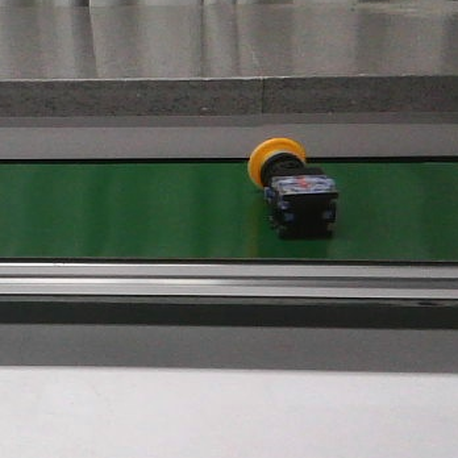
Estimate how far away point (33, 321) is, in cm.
42.3
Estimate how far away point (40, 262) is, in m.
0.362
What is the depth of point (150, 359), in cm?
38.5
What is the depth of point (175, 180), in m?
0.460
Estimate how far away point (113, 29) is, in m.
1.252
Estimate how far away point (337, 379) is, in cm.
36.5
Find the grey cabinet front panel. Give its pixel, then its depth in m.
(320, 141), 0.680 m
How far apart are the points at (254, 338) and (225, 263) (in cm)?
7.1
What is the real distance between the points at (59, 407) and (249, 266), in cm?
12.8
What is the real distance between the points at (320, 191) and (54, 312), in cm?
19.1
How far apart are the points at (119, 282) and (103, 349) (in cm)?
5.4
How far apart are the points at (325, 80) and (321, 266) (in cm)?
33.9
